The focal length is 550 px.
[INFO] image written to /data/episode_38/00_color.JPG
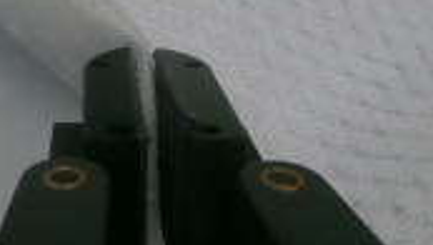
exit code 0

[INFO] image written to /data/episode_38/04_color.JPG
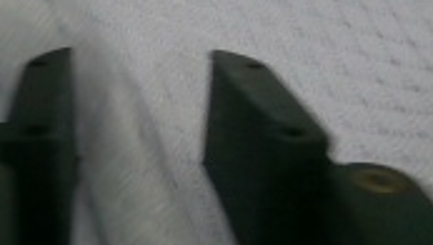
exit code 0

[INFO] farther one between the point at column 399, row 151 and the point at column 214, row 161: The point at column 399, row 151.
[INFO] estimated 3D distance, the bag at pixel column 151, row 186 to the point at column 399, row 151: 52 millimeters.
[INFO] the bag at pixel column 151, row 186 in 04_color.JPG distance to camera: 98 millimeters.
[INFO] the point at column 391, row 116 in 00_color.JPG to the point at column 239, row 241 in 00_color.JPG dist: 87 millimeters.
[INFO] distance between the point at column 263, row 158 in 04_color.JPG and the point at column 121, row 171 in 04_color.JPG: 29 millimeters.
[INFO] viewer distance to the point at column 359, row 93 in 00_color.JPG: 156 millimeters.
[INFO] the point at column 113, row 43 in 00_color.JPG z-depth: 118 millimeters.
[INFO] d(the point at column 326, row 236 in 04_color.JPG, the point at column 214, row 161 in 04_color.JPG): 26 millimeters.
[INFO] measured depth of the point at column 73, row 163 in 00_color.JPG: 77 millimeters.
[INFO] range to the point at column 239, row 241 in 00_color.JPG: 82 millimeters.
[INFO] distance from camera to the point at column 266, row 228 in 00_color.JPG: 70 millimeters.
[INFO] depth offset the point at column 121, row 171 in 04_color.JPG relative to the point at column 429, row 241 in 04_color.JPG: 28 millimeters.
